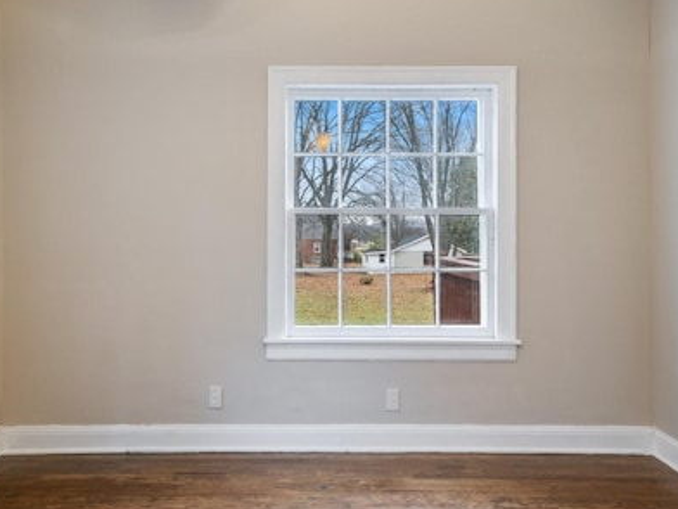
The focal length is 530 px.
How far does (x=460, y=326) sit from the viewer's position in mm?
2976

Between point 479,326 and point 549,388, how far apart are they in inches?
18.9

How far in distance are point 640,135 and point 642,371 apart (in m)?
1.25

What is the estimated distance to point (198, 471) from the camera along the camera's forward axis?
8.59 ft

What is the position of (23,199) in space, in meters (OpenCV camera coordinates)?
(-1.67, -0.29, 2.82)

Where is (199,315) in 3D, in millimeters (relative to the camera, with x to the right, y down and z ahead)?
(-744, 327, 2857)

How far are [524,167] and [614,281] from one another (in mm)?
773

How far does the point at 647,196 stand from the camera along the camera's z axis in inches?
112

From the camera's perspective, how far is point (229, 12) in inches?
111

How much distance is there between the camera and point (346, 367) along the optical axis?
2898 millimetres

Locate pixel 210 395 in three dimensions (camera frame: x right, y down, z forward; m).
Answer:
(-0.69, 0.75, 2.86)

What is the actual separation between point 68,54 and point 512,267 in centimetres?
261

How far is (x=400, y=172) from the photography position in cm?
296

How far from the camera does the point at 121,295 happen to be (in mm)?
2845

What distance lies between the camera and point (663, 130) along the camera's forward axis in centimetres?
273

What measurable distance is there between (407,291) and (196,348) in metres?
1.19

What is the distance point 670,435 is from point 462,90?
2.09 m

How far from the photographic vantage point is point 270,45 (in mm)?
2824

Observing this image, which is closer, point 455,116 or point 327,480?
point 327,480
